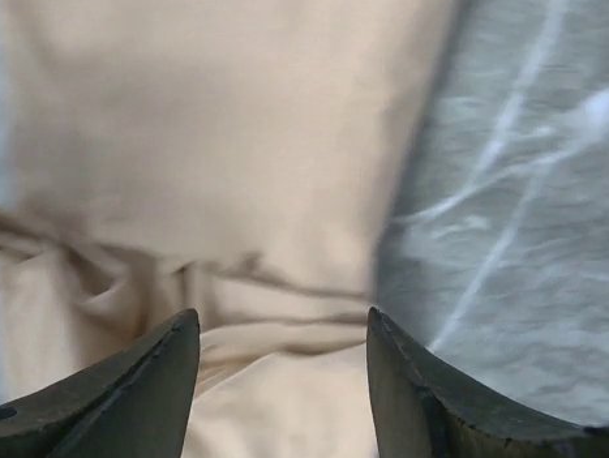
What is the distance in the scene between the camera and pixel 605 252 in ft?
0.61

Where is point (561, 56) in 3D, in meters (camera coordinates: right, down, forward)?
(0.087, -0.058, 0.176)

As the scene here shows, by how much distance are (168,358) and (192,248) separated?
121mm

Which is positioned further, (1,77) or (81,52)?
(1,77)

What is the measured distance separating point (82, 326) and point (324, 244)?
5.80 inches

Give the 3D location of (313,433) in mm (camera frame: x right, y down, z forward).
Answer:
(4, 94, 231)

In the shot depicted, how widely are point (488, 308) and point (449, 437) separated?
0.15 meters

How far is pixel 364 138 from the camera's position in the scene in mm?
184

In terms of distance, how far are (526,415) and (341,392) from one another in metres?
0.16

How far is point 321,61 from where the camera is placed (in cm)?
19.5

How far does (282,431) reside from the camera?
0.23 m

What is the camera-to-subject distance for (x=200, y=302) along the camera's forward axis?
246 millimetres

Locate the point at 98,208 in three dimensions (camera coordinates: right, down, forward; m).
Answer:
(-0.104, -0.010, 0.258)

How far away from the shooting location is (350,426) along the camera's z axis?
0.22 meters

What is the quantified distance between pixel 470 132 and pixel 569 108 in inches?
1.31

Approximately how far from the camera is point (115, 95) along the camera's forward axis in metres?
0.25

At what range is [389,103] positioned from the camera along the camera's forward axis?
18.2 centimetres

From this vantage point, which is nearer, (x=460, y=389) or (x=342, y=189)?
(x=460, y=389)

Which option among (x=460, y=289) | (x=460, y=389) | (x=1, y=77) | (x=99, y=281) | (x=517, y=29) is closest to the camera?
(x=460, y=389)

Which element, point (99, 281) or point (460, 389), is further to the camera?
point (99, 281)

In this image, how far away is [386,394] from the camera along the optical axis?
0.11 meters

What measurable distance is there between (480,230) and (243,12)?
0.422 feet

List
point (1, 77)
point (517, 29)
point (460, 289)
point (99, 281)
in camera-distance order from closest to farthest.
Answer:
1. point (517, 29)
2. point (460, 289)
3. point (99, 281)
4. point (1, 77)
